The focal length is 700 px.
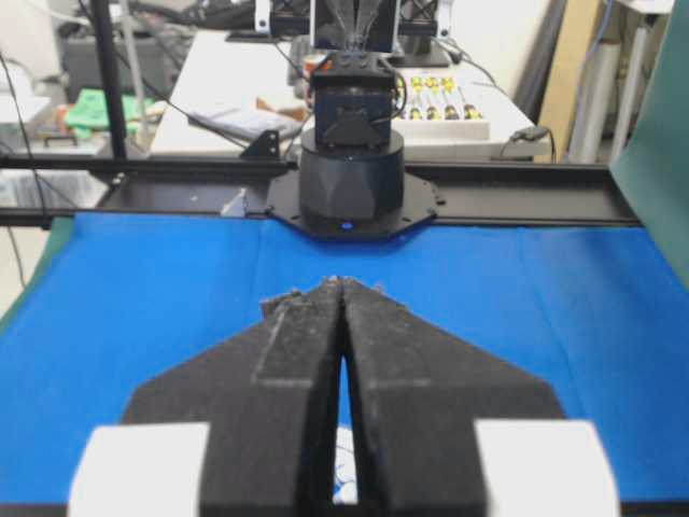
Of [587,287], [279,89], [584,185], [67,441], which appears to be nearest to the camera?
[67,441]

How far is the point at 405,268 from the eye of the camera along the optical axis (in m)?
0.716

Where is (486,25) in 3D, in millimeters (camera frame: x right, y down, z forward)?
(502, -838, 2409)

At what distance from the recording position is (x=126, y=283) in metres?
0.688

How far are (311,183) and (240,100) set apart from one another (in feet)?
1.773

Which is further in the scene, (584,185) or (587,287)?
(584,185)

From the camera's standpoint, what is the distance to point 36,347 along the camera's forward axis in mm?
601

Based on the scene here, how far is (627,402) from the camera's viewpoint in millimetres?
556

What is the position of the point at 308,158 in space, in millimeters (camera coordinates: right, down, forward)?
(-34, -119, 760)

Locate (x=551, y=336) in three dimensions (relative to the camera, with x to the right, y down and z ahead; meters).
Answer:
(0.189, 0.061, 0.627)

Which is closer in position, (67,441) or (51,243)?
(67,441)

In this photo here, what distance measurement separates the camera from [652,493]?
1.569ft

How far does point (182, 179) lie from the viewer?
3.037ft

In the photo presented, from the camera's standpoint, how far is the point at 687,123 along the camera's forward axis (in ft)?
2.298

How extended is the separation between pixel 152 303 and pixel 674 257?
0.532 metres

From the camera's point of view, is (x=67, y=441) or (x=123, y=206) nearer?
(x=67, y=441)

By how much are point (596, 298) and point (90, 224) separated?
0.552 meters

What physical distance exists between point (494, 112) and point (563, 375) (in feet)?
2.480

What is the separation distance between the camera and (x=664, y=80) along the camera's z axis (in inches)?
29.04

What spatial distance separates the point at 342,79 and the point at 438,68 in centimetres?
83.2

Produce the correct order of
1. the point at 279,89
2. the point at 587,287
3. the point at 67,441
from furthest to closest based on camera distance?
the point at 279,89 > the point at 587,287 > the point at 67,441

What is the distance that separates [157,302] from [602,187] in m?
0.592

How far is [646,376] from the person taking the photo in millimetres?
584
